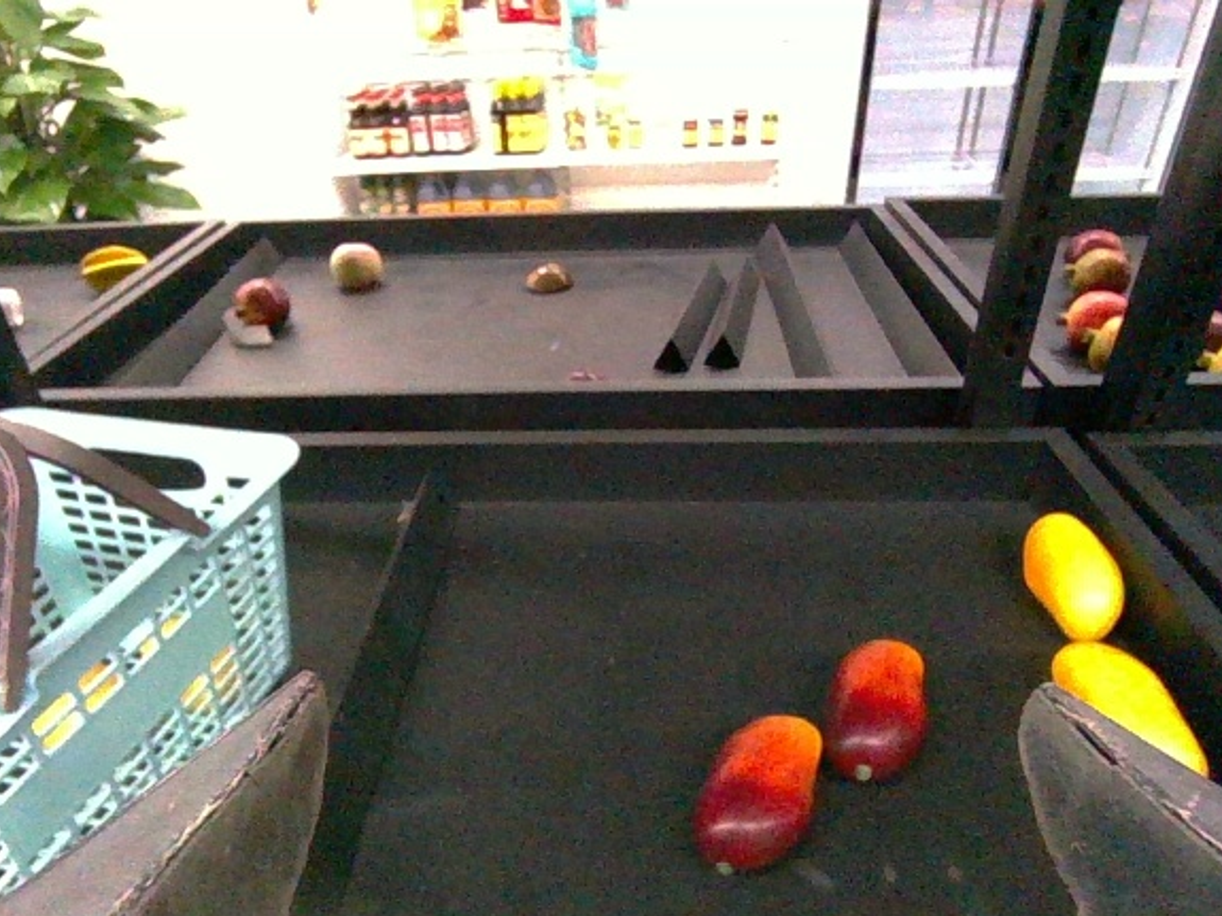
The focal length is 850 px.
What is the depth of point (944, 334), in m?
1.10
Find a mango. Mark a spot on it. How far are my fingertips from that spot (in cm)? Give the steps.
Where the fingertips would meet: pixel (670, 710), depth ≈ 10.0 cm
Mango: pixel (1074, 574), depth ≈ 66.6 cm
Ahead = object depth - fingertip depth = 66.6 - 10.0 = 56.6 cm
Right of the fingertips ≈ 36.4 cm
Down from the fingertips ≈ 2.0 cm
Straight-line distance = √(ahead² + right² + down²) = √(56.6² + 36.4² + 2.0²) = 67.3 cm
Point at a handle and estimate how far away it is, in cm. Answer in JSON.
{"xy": [5, 447], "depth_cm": 35.0}
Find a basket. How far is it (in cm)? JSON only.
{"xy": [158, 638], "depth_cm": 46.9}
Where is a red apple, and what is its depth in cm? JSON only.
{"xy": [260, 302], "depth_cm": 126.6}
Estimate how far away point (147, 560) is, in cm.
44.8
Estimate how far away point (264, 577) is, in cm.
56.6
